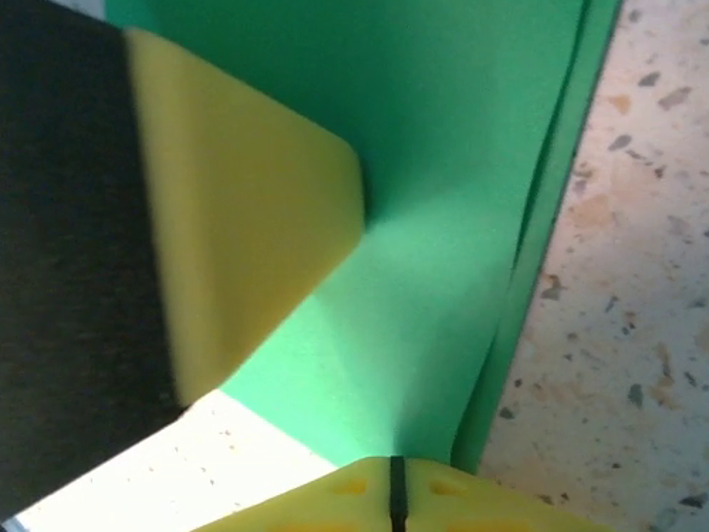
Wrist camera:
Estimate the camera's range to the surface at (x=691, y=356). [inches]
2.5
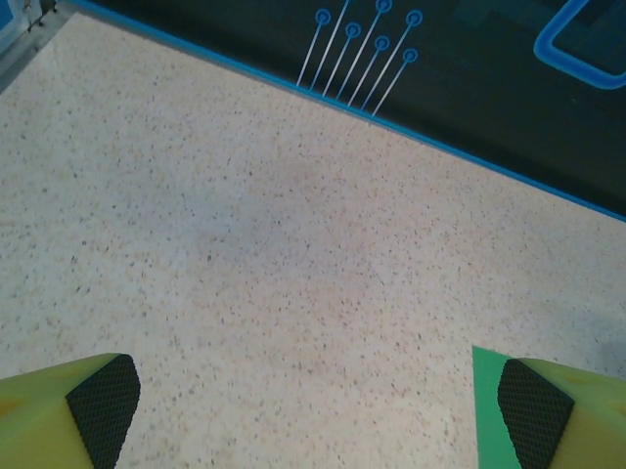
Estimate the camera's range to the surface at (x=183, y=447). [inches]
10.3
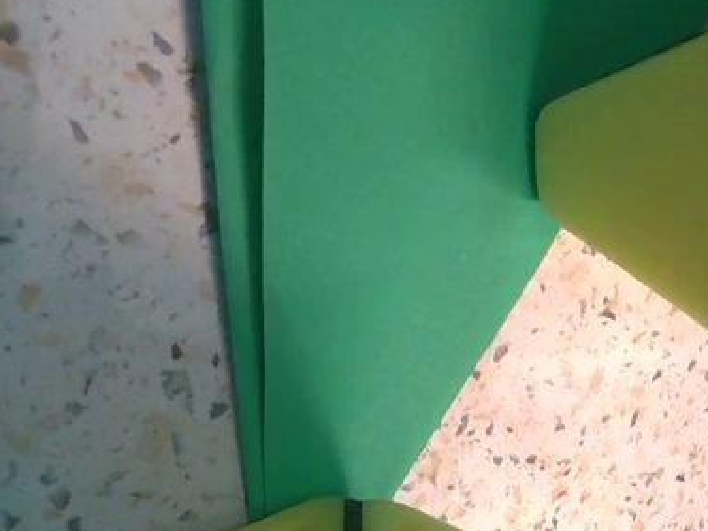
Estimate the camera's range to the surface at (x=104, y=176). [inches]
2.8
